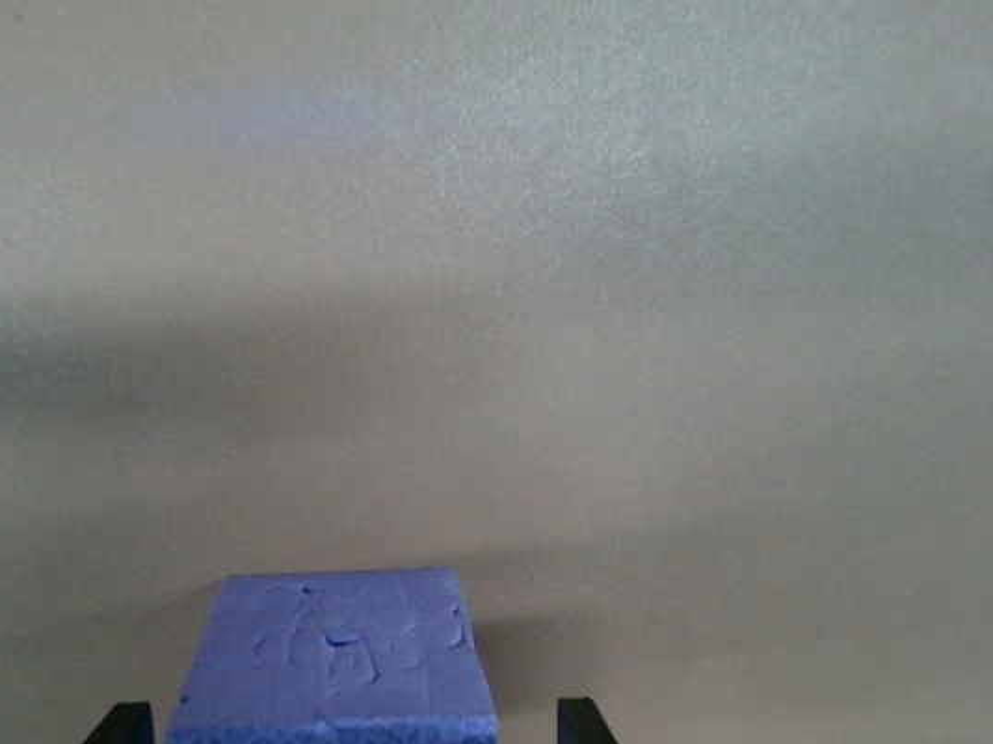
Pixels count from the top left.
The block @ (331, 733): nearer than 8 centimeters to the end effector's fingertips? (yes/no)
Yes
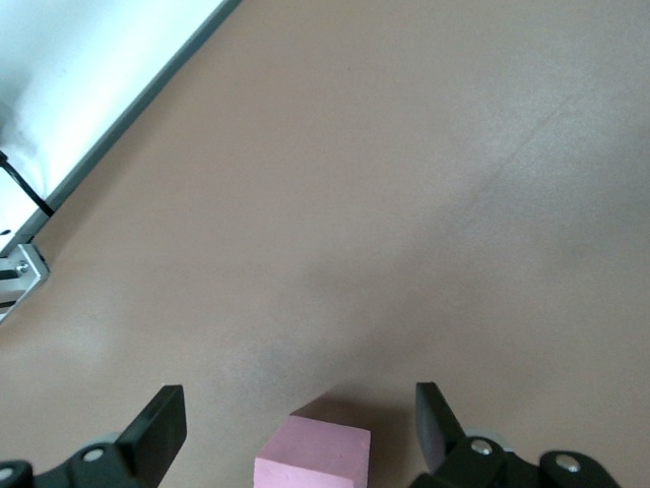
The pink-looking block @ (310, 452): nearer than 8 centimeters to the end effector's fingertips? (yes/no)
No
